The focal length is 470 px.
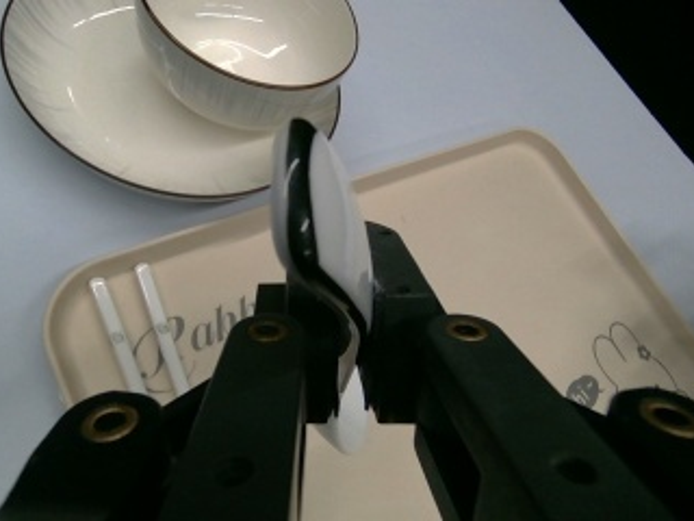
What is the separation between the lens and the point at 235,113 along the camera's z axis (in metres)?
0.232

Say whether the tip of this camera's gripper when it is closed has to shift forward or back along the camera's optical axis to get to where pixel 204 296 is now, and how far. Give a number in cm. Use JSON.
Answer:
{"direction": "forward", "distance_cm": 12.0}

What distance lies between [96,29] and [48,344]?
7.49 inches

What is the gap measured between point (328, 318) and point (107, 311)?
0.163m

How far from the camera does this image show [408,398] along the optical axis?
3.38 inches

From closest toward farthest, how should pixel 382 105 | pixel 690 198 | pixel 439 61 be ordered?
pixel 382 105, pixel 439 61, pixel 690 198

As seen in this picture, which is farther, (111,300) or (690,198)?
(690,198)

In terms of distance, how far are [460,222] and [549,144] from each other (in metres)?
0.123

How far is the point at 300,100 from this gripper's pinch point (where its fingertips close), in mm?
148

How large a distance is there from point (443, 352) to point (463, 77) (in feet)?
1.232

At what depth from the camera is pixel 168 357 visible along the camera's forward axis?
211mm

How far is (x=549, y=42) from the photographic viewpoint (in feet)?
1.579

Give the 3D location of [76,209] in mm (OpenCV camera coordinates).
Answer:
(-136, -26, 226)

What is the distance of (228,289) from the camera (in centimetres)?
23.9

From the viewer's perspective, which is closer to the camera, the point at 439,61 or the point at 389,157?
the point at 389,157

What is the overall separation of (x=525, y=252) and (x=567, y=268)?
0.120ft

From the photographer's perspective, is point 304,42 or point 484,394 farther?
point 304,42

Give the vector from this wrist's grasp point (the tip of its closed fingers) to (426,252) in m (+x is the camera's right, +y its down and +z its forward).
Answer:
(0.049, -0.007, 0.191)

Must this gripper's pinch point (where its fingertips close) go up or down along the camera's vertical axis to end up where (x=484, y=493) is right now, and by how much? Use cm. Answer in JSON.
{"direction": "down", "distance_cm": 2.7}

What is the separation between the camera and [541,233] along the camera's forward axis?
357 mm

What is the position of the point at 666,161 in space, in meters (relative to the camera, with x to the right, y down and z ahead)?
(0.304, -0.094, 0.473)

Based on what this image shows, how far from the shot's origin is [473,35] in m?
0.432

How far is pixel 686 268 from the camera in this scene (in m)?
0.413

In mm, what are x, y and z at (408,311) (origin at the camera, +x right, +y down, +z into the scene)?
(11, 9, 84)

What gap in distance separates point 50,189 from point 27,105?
41 millimetres

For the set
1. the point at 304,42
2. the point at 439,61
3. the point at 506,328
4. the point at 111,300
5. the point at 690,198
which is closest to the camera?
the point at 111,300

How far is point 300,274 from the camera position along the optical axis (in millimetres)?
76
